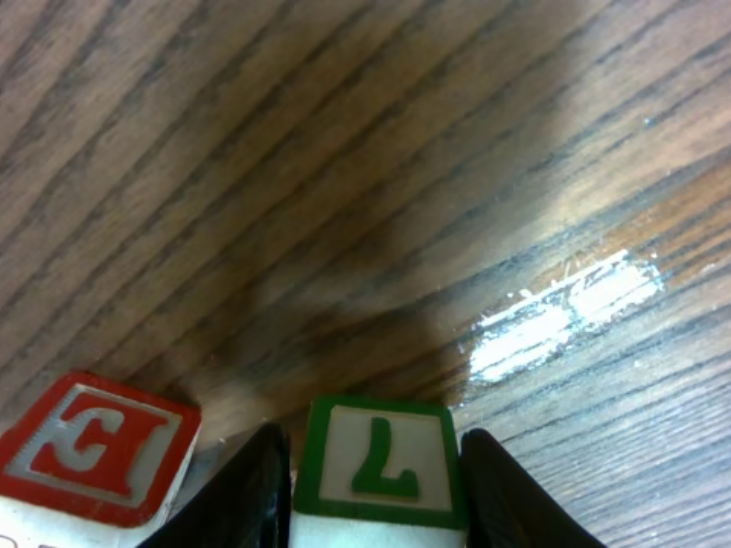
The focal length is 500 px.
is the spot at pixel x=620, y=92 behind the spot at pixel x=169, y=451 depth-wise
Answer:
no
How far away does the spot at pixel x=629, y=500 sit from the point where this was shot?
Answer:
approx. 12 cm
Check: the spot at pixel x=570, y=321 nearer than 17 cm to camera?
Answer:
yes
How distant is the spot at pixel x=341, y=166 from the spot at pixel x=570, y=321?
Answer:
approx. 5 cm
The spot at pixel x=341, y=166 — depth?
Answer:
approx. 8 cm
